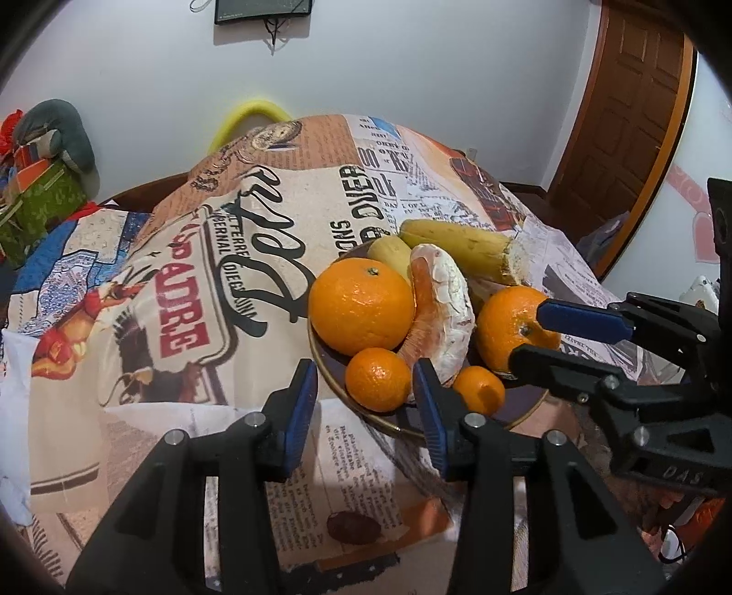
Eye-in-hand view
**What's farther from the viewpoint: pixel (453, 117) or pixel (273, 303)?**
pixel (453, 117)

**What's farther from the viewpoint: pixel (414, 349) or pixel (571, 104)?**
pixel (571, 104)

**What's farther from the viewpoint: pixel (161, 464) or pixel (398, 443)?**
pixel (398, 443)

**Let me know the depth of pixel (295, 517). Answer in cm.**
10.8 cm

**Give the 3D distance separating pixel (295, 517) and pixel (161, 464). Answer in cm.**
9.1 cm

**What's the distance between pixel (273, 303) and pixel (398, 443) (cm)?**
13.2 cm

**Using depth, how far is pixel (571, 104) from pixel (453, 117) (cm)?**
109.7 cm

